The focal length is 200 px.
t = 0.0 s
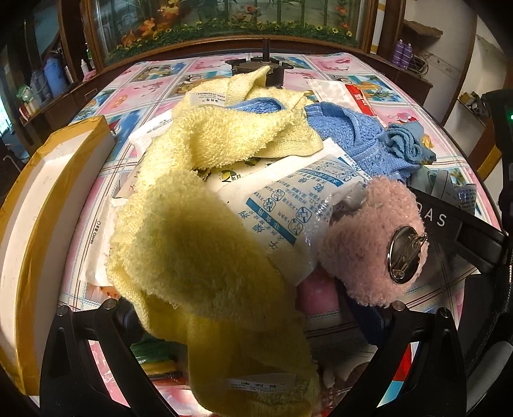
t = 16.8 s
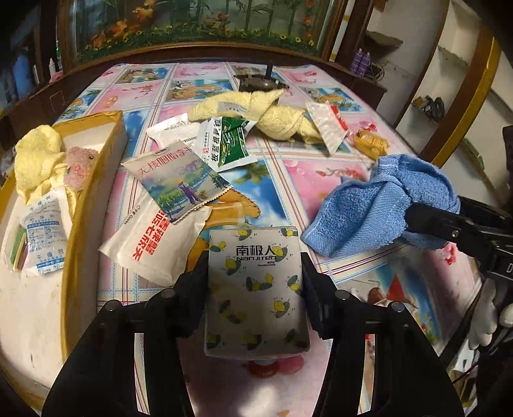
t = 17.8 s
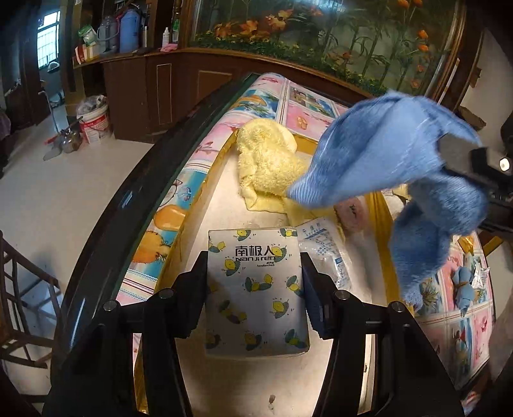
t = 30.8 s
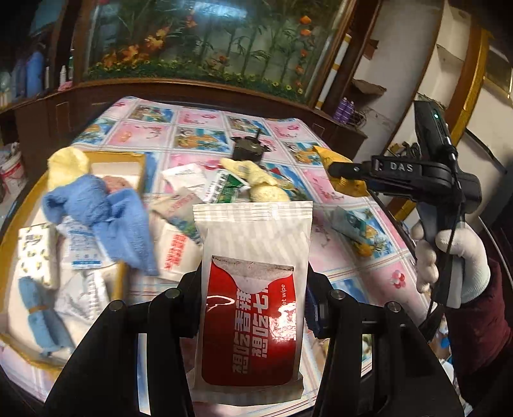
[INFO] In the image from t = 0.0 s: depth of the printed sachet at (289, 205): 9.3 centimetres
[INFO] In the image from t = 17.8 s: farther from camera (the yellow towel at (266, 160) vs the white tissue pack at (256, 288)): the yellow towel
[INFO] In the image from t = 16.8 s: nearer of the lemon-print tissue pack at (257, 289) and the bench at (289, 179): the lemon-print tissue pack
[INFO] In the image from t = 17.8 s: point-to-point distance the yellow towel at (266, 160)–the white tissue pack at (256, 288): 11.2 centimetres
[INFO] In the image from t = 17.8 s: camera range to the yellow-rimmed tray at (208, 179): 16.5 centimetres
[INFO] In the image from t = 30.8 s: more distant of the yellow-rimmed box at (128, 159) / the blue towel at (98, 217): the yellow-rimmed box
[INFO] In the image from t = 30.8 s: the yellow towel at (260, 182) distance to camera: 28.6 centimetres
